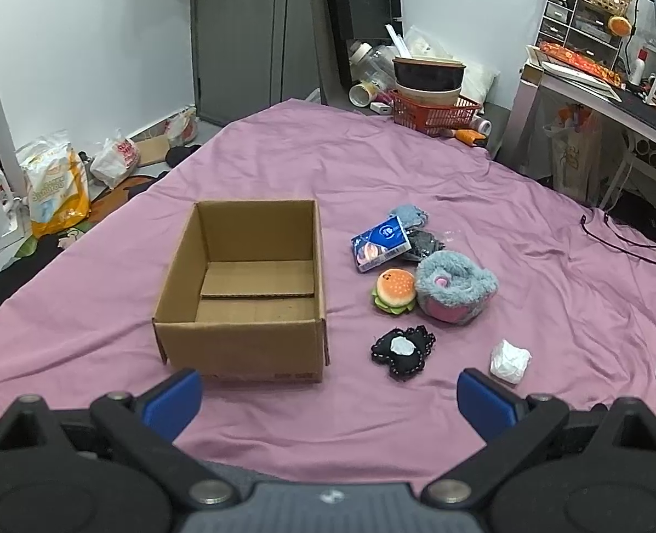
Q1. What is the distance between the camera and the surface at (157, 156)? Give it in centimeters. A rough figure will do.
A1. 154 centimeters

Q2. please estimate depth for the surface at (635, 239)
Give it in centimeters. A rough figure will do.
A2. 65 centimeters

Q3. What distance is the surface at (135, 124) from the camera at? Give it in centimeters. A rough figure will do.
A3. 153 centimeters

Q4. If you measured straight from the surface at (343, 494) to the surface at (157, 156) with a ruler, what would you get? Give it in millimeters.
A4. 1708 millimeters

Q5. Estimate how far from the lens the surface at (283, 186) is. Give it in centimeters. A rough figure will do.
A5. 67 centimeters

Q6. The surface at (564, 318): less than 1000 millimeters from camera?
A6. Yes

